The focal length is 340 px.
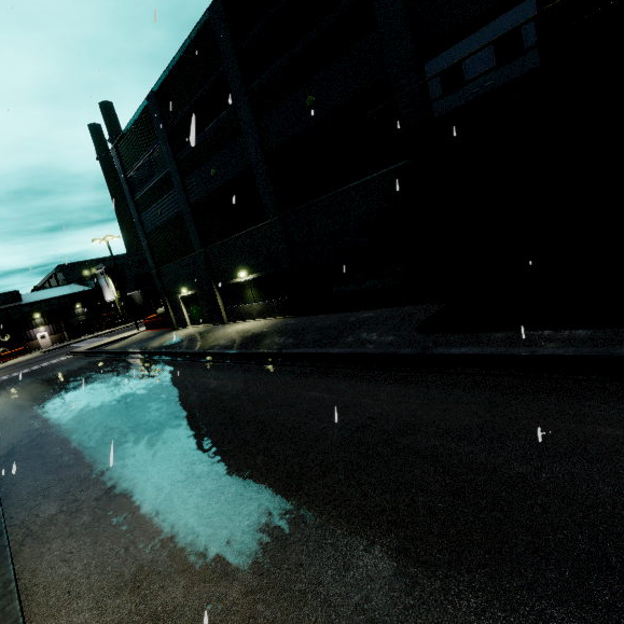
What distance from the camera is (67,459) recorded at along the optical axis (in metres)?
7.88

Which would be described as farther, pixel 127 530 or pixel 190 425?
pixel 190 425

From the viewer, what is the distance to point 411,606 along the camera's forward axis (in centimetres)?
282

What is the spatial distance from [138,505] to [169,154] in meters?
21.8

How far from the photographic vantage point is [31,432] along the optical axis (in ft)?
35.5

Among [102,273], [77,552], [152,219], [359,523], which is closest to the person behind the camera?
[359,523]

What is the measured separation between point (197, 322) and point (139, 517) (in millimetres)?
22828

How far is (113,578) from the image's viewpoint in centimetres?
401

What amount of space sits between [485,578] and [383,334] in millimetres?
8275

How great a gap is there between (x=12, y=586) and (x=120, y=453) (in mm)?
3239

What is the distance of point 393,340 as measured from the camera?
10.3 m

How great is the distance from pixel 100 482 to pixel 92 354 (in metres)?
26.0

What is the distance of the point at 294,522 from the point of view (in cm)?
408

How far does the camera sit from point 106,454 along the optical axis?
7574 mm

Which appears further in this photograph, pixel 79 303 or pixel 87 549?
pixel 79 303

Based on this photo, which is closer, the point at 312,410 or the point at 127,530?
the point at 127,530

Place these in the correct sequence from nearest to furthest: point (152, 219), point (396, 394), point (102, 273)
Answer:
point (396, 394) → point (152, 219) → point (102, 273)

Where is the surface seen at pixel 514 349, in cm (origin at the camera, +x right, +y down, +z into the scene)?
(376, 71, 637)

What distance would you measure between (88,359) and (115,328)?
33452 mm

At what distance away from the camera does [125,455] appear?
724 cm

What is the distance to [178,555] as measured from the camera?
4.08m

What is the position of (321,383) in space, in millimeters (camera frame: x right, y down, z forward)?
(235, 1695, 8209)

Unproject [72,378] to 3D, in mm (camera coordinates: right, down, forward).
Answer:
(-12996, 3646, 18951)
